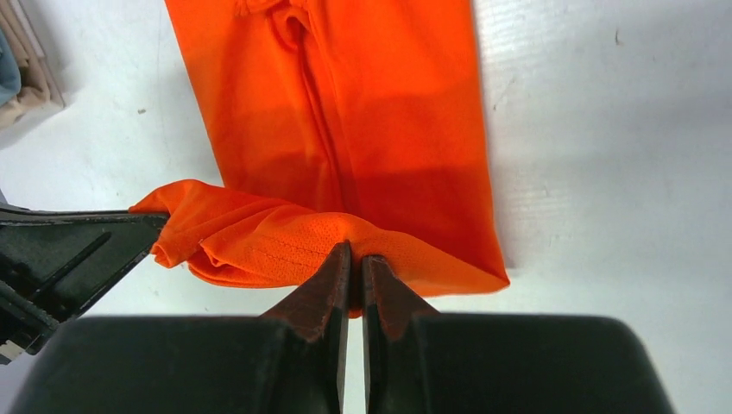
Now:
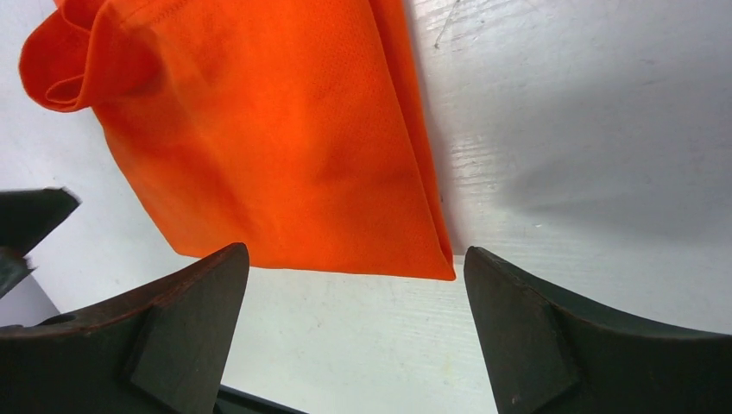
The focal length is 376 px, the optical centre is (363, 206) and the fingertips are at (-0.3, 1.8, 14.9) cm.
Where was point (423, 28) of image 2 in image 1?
[488, 95]
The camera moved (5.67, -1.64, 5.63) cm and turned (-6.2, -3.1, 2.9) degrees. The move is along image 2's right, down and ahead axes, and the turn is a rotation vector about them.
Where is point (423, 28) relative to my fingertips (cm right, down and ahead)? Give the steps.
Match in image 1: (488, 95)
Lens distortion: small
With the camera's turn undone = (488, 95) rotated by (6.2, 3.1, -2.9) degrees = (509, 39)
Disparity in x = 509 - 423 = 86 px
Pixels from centre = 509 - 363 = 146 px
Depth = (focal length * move right - pixels from centre * move ahead) / disparity = (376 * 5.67 - 146 * 5.63) / 86 = (2131.92 - 821.98) / 86 = 1309.94 / 86 = 15.2 cm
Right of the camera = (x - centre x) * depth / focal length = (423 - 363) * 15.2 / 376 = 2.4 cm
Down from the camera = (y - centre y) * depth / focal length = (28 - 206) * 15.2 / 376 = -7.2 cm
From the fingertips = (right, down, depth) - fingertips = (2.4, -7.2, 15.2) - (-0.3, 1.8, 14.9) = (2.7, -9.0, 0.3) cm
Between the fingers? no
